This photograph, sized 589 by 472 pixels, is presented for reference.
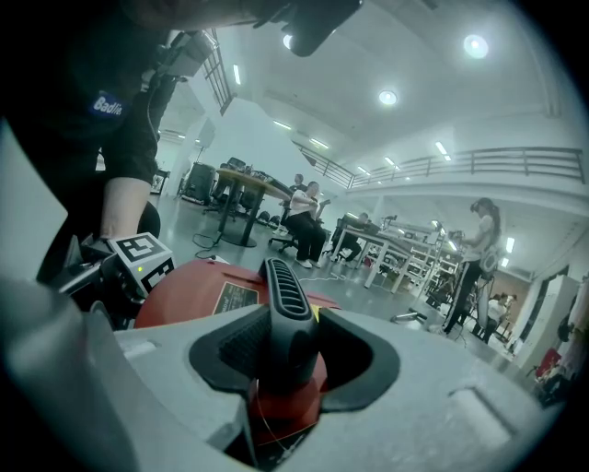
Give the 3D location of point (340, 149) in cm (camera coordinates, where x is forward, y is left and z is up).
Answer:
(692.0, -245.3, 486.4)

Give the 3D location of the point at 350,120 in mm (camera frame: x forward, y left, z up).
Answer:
(4643, -2214, 4859)

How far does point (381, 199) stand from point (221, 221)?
4432 mm

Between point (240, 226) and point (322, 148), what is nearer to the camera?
point (240, 226)

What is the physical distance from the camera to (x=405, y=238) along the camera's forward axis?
2.972 meters

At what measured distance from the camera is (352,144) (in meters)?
6.026

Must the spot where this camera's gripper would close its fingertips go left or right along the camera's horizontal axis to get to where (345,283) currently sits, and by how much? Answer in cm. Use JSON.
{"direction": "right", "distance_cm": 60.4}

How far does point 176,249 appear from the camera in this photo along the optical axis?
0.858m

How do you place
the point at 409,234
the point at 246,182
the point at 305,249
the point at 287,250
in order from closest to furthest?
the point at 246,182 < the point at 305,249 < the point at 287,250 < the point at 409,234

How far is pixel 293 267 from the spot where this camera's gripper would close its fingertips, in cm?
144.3

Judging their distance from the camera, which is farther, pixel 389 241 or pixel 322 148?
pixel 322 148

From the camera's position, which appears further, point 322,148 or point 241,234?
point 322,148

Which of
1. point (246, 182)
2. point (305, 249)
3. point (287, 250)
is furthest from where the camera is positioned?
point (287, 250)

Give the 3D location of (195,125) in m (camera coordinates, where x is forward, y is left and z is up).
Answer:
(2.498, 2.557, 2.788)

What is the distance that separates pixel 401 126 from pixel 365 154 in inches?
108.96

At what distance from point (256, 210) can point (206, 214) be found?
5.019ft

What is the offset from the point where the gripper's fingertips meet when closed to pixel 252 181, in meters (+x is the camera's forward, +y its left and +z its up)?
(1.197, 0.436, 0.605)

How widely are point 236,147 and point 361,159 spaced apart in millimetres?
6534

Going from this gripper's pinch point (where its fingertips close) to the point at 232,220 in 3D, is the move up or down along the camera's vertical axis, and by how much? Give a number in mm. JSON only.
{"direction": "up", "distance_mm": 384}

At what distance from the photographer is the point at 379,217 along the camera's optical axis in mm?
4009

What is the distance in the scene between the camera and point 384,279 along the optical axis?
2.597 m

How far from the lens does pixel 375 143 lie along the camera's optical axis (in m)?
5.166

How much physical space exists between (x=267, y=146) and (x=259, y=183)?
3071mm

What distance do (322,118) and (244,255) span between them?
7010mm

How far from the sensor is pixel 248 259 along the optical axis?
4.144ft

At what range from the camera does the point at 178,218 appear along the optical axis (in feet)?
5.021

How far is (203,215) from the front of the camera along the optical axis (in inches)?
88.97
